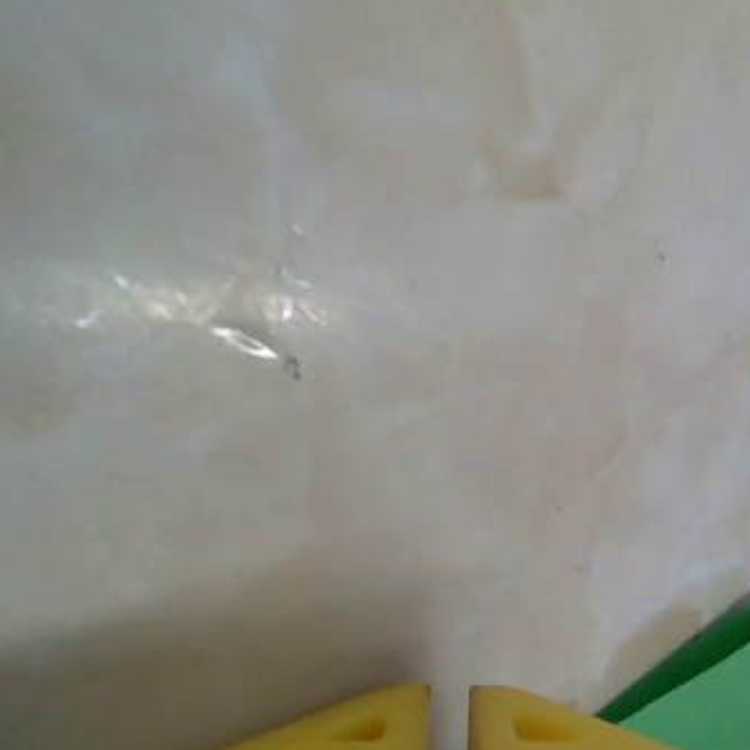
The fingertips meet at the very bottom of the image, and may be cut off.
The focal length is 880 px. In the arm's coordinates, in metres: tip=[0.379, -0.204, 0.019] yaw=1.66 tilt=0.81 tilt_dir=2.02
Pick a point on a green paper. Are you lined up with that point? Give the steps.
Green paper: at (717, 699)
Going straight down, the gripper lands at: (424, 712)
Gap right in the picture ~ 0.059 m
Gap up in the picture ~ -0.020 m
Picture right, in the arm's axes = (cos(yaw), sin(yaw)) = (cos(1.66), sin(1.66)) = (-0.089, 0.996)
Picture up, in the arm's axes = (-sin(yaw), cos(yaw)) = (-0.996, -0.089)
Move = gap right * picture right + gap up * picture up = 0.059 * (-0.089, 0.996) + (-0.020) * (-0.996, -0.089) = (0.015, 0.061) m
Goal = tip + move = (0.379, -0.204) + (0.015, 0.061) = (0.394, -0.143) m
Length of the move = sqrt(0.015**2 + 0.061**2) = 0.063 m
Lined up (within 0.02 m)? 0.063 >= 0.02, so no
